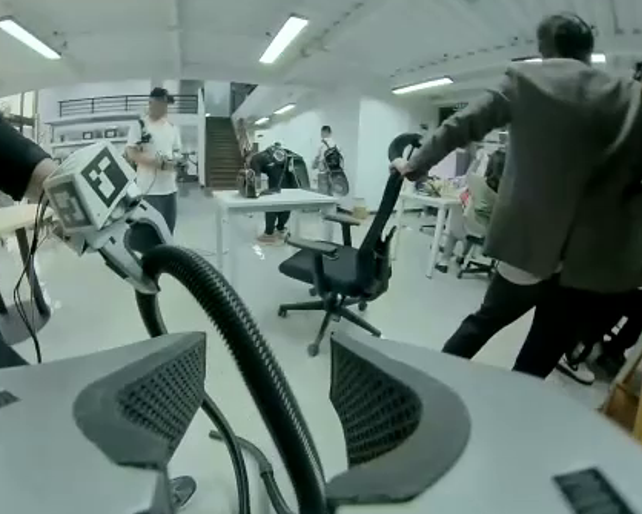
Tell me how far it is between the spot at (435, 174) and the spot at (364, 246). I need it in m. 2.023 metres.
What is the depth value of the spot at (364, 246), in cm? 112.9 centimetres.
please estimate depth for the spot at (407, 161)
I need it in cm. 86.9 centimetres.
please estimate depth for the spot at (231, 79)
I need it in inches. 128.5 inches.
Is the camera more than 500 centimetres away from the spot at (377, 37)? No.
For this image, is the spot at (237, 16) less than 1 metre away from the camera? No.
